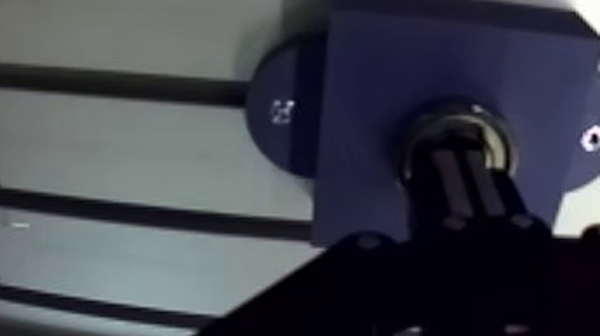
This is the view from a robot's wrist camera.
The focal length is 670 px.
What's the distance from my viewpoint to the bearing at (x=461, y=110), in centimeters? Digits only.
=> 17.4
What's the distance from my viewpoint to the housing at (x=458, y=49), in centimeters? Digits only.
=> 16.8
What's the distance from my viewpoint to the surface at (x=550, y=134), in centimeters? Digits only.
=> 17.9
